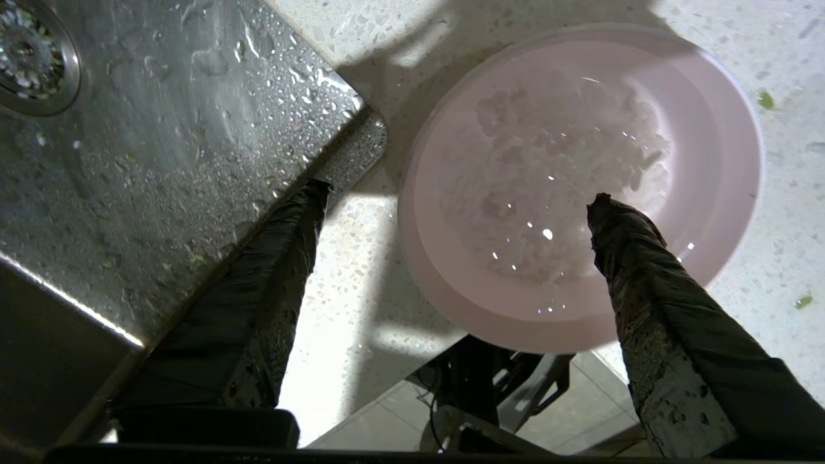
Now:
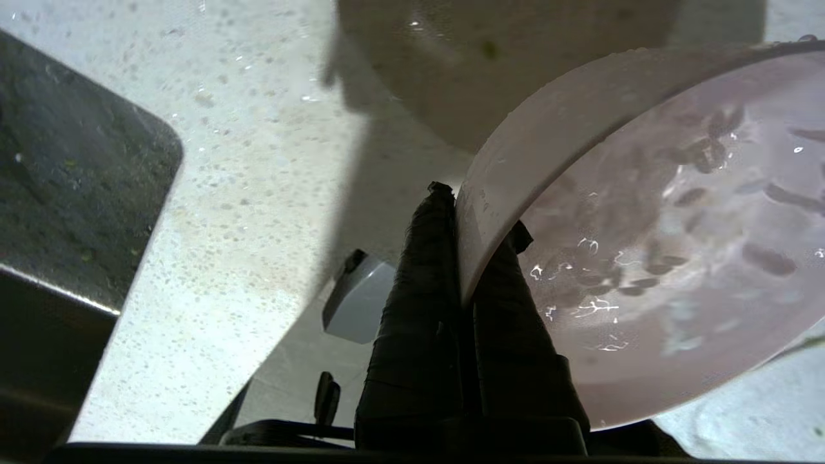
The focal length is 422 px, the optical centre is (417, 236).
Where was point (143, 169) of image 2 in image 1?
[348, 160]
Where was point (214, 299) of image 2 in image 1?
[350, 321]
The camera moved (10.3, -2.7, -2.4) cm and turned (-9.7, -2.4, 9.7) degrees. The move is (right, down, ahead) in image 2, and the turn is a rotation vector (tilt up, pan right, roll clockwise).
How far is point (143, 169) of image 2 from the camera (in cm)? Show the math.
Match in image 1: (348, 160)
Lens distortion: small
With the camera's turn undone = (348, 160) rotated by (9.7, 2.4, -9.7) degrees = (345, 96)
Disparity in x = 345 - 143 = 202 px
Pixels from centre = 345 - 417 = -72 px
Depth = (focal length * move right - pixels from centre * move ahead) / disparity = (422 * 10.3 - (-72) * (-2.4)) / 202 = (4346.6 - 172.8) / 202 = 4173.8 / 202 = 20.7 cm
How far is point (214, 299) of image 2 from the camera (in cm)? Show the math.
Match in image 1: (350, 321)
Lens distortion: small
With the camera's turn undone = (350, 321) rotated by (9.7, 2.4, -9.7) degrees = (378, 257)
Disparity in x = 378 - 214 = 164 px
Pixels from centre = 378 - 417 = -39 px
Depth = (focal length * move right - pixels from centre * move ahead) / disparity = (422 * 10.3 - (-39) * (-2.4)) / 164 = (4346.6 - 93.6) / 164 = 4253 / 164 = 25.9 cm
